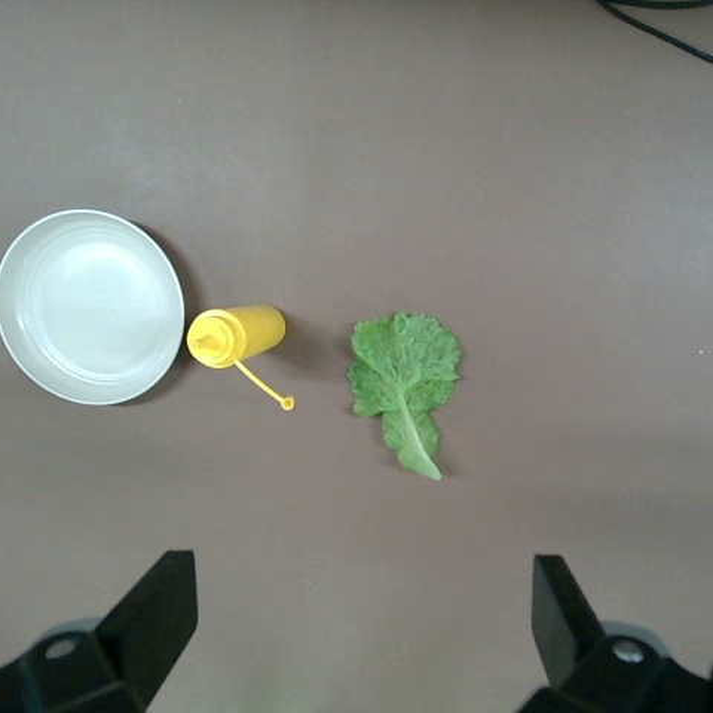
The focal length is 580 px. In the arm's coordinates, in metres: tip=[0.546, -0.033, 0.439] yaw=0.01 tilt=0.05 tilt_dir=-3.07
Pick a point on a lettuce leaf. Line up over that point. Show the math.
Lettuce leaf: pixel (401, 375)
Spot straight below the gripper: (413, 367)
Error right in the image ≈ -0.012 m
Error up in the image ≈ -0.007 m
Image right, in the arm's axes = (cos(yaw), sin(yaw)) = (cos(0.01), sin(0.01)) = (1.000, 0.010)
Image up, in the arm's axes = (-sin(yaw), cos(yaw)) = (-0.010, 1.000)
Move = error right × image right + error up × image up = -0.012 × (1.000, 0.010) + (-0.007) × (-0.010, 1.000) = (-0.012, -0.007) m
New position = tip + move = (0.546, -0.033) + (-0.012, -0.007) = (0.534, -0.040) m
Length of the move = √((-0.012)² + (-0.007)²) = 0.014 m
Lined up already (within 0.02 m)? 0.014 < 0.02, so yes
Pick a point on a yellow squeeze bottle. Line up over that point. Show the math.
Yellow squeeze bottle: pixel (223, 337)
Spot straight below the gripper: (413, 367)
Error right in the image ≈ -0.149 m
Error up in the image ≈ 0.043 m
Image right, in the arm's axes = (cos(yaw), sin(yaw)) = (cos(0.01), sin(0.01)) = (1.000, 0.010)
Image up, in the arm's axes = (-sin(yaw), cos(yaw)) = (-0.010, 1.000)
Move = error right × image right + error up × image up = -0.149 × (1.000, 0.010) + 0.043 × (-0.010, 1.000) = (-0.149, 0.042) m
New position = tip + move = (0.546, -0.033) + (-0.149, 0.042) = (0.397, 0.009) m
Length of the move = √((-0.149)² + 0.042²) = 0.155 m
Lined up already (within 0.02 m)? 0.155 ≥ 0.02, so no
